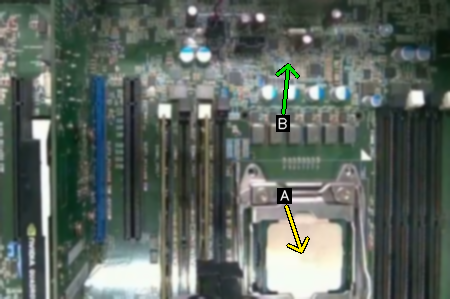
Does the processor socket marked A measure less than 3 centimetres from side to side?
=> no
